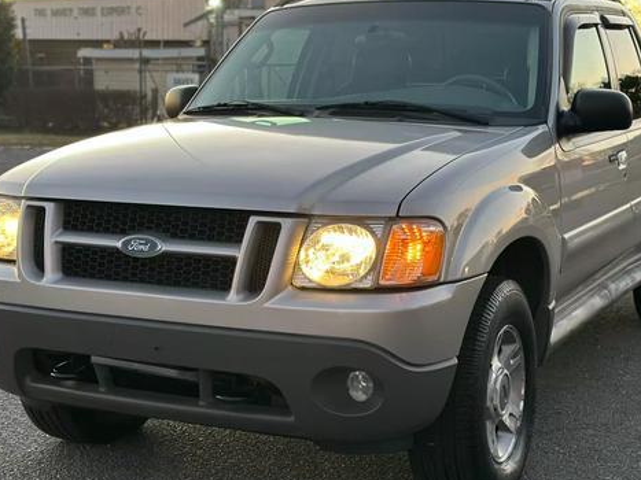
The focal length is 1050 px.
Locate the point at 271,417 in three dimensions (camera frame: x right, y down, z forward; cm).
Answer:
(-16, 56, 331)

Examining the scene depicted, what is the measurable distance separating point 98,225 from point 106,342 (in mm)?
393

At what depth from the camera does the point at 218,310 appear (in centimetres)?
322

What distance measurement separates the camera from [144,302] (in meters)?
3.31

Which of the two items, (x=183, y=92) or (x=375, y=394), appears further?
(x=183, y=92)

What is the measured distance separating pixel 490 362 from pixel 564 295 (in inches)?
44.4

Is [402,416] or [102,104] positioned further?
[102,104]

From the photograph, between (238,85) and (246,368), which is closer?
(246,368)

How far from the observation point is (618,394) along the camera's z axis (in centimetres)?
516

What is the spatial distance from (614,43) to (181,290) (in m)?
3.15

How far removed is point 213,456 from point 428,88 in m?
1.78

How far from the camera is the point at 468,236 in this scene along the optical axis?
3.38 meters

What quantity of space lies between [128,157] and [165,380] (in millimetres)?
798

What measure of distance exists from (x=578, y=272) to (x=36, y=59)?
4704 centimetres

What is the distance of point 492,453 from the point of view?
3.65 m

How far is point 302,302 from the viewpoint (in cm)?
318

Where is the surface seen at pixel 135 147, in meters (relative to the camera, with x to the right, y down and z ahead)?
(-0.68, -0.34, 3.86)

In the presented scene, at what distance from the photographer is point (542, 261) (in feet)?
13.4

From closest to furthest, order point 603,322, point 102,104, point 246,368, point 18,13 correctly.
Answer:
point 246,368 → point 603,322 → point 102,104 → point 18,13

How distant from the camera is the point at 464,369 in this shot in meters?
3.44

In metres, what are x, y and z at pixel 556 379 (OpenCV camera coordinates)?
(1.22, 0.72, 5.42)

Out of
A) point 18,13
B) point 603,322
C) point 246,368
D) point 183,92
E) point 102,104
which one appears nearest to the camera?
point 246,368

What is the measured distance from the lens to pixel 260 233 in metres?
3.23
